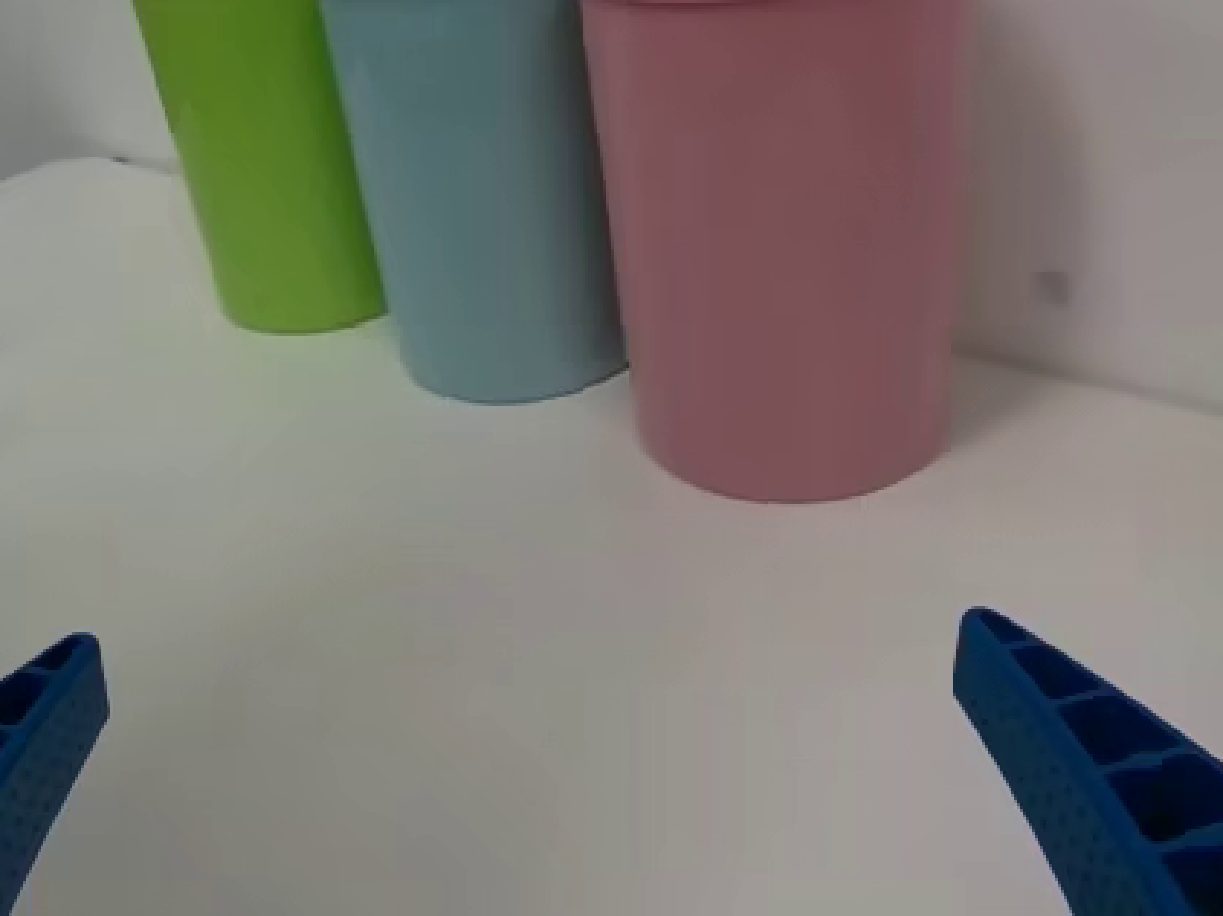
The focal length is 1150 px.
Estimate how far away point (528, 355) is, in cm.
59.1
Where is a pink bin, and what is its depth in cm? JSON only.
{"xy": [783, 155], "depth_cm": 42.2}
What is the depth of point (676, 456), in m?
0.520
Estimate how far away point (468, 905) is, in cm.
34.0
